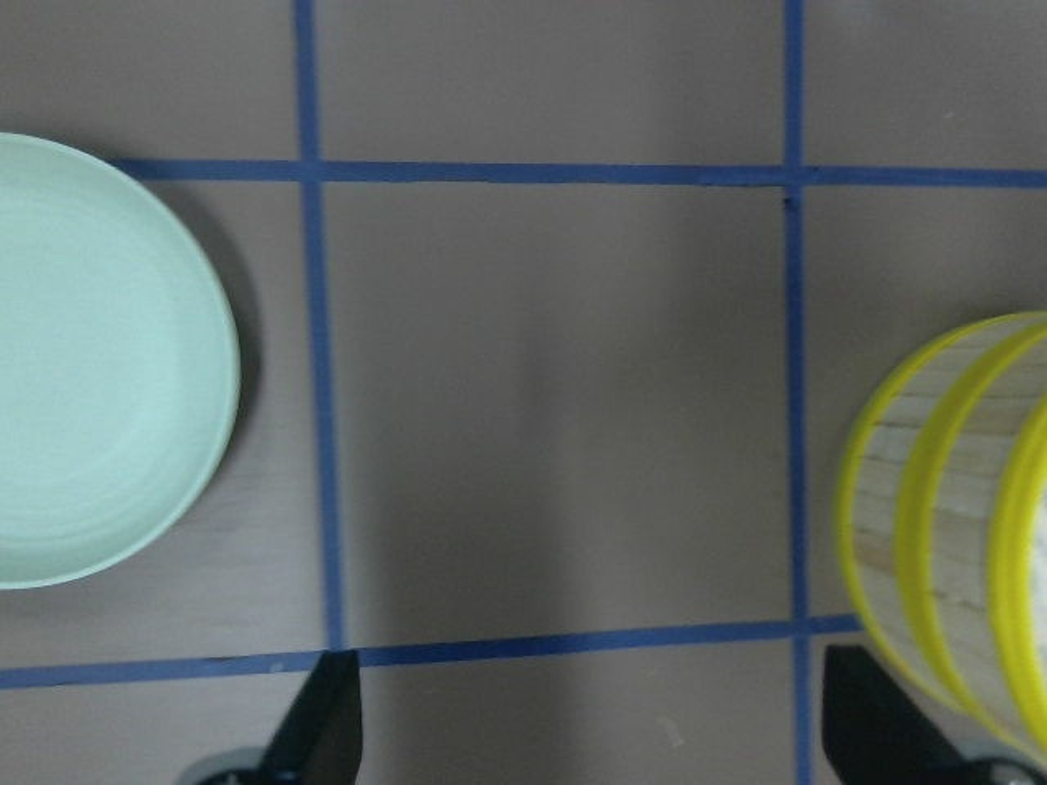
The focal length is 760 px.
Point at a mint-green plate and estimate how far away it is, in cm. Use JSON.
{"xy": [118, 334], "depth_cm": 35.7}
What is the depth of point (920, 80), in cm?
40.3
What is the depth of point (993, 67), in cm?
40.8
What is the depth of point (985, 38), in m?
0.41
